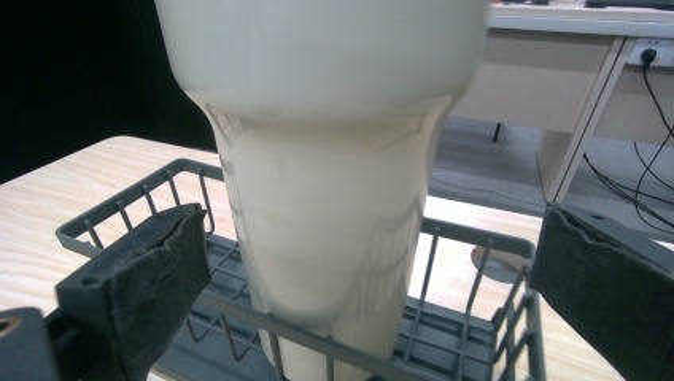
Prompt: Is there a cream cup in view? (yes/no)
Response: yes

